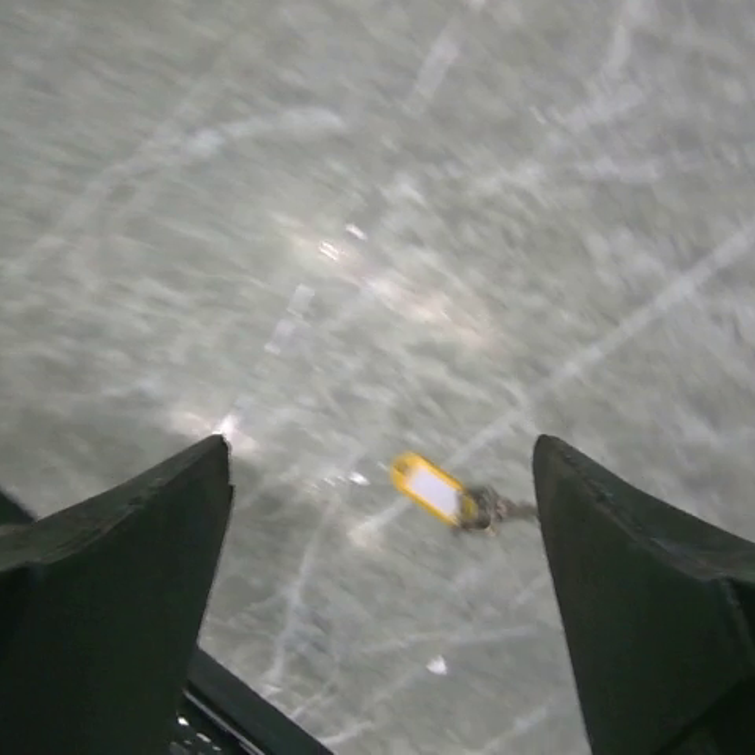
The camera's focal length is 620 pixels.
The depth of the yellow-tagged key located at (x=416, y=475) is 13.2 in.
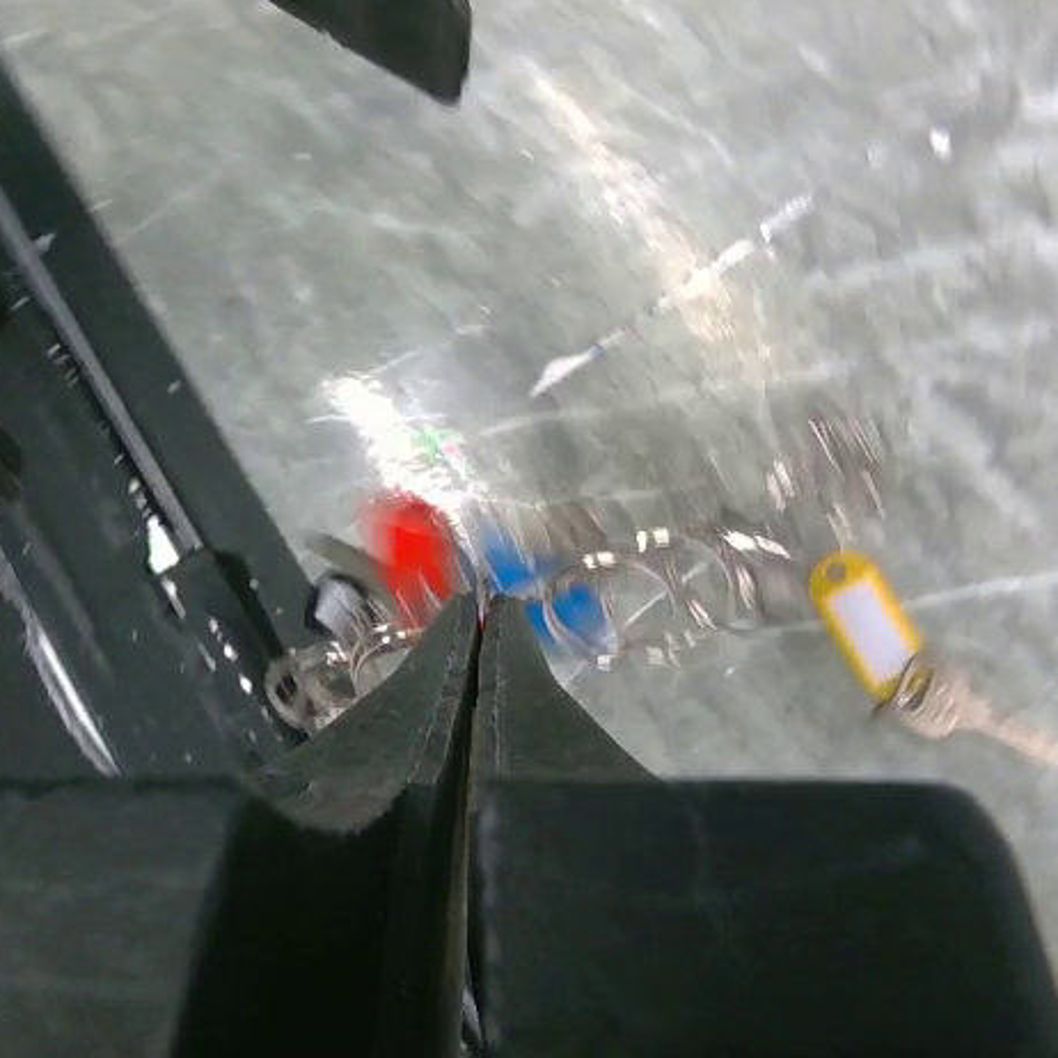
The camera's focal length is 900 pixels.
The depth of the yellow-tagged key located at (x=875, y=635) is 11.0 in.
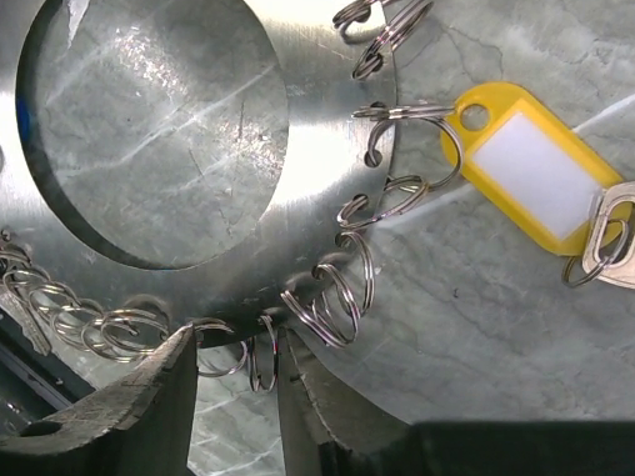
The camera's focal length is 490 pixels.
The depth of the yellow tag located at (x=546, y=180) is 4.5 in.
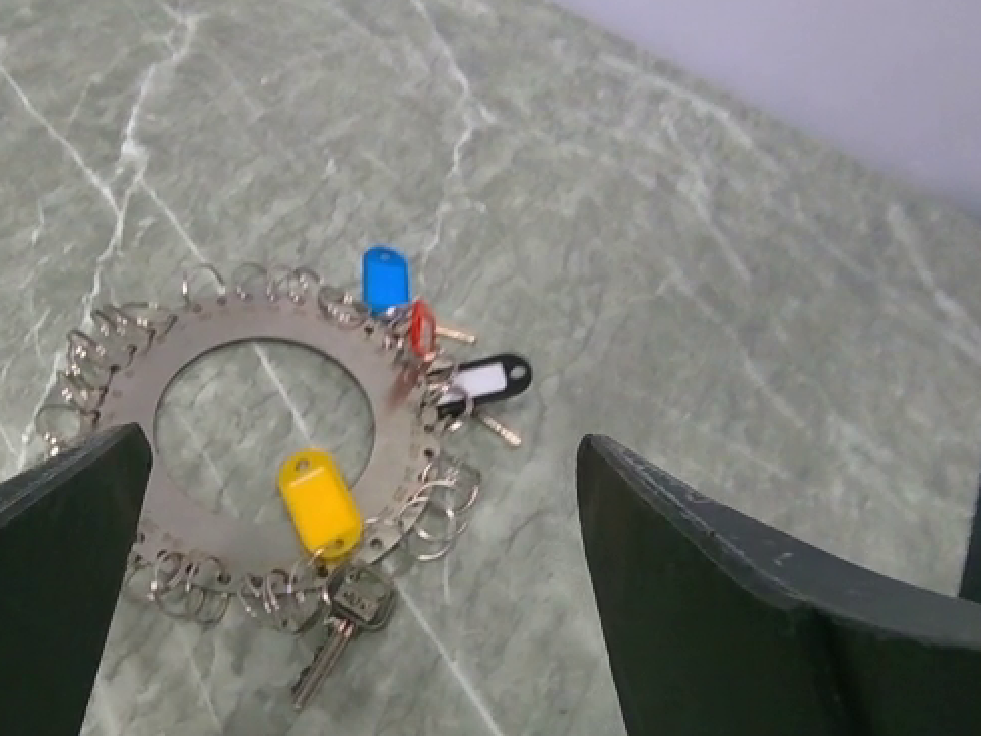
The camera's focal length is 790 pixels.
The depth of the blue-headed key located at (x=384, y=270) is 14.9 in.
